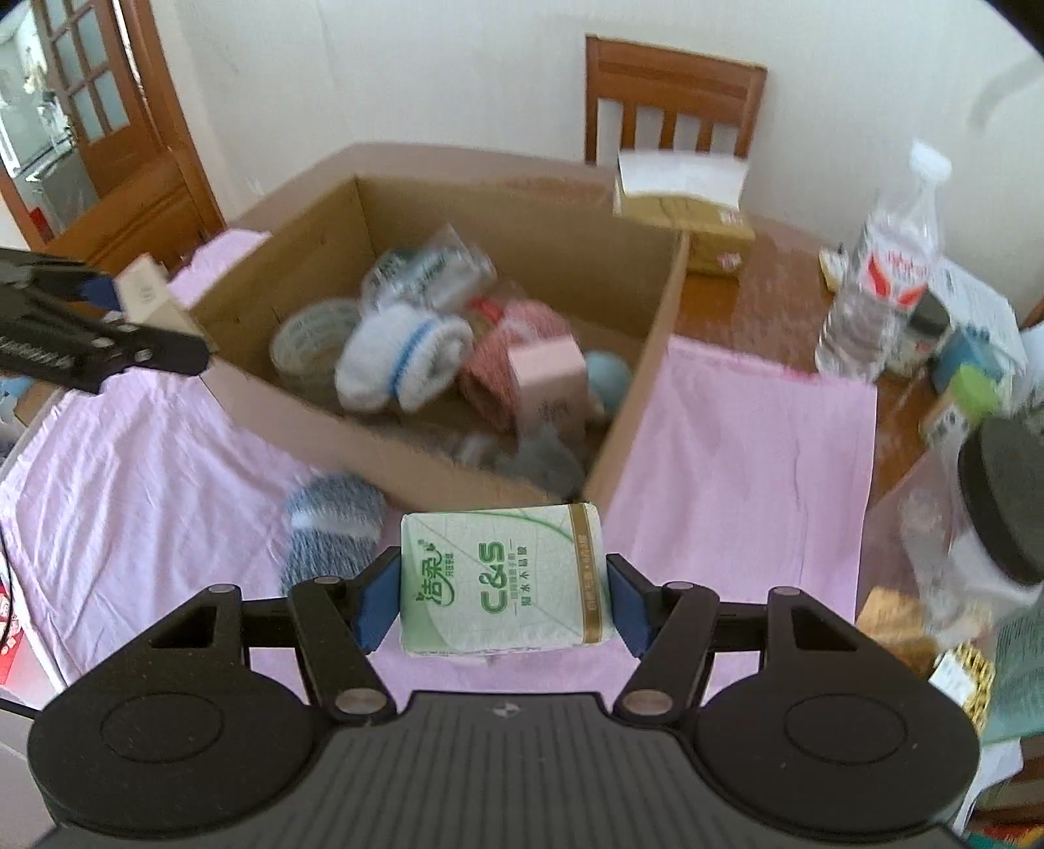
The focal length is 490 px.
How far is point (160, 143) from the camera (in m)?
1.35
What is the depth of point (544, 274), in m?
0.37
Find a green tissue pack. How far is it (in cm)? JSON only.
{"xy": [506, 578], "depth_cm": 12.7}
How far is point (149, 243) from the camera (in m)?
0.55
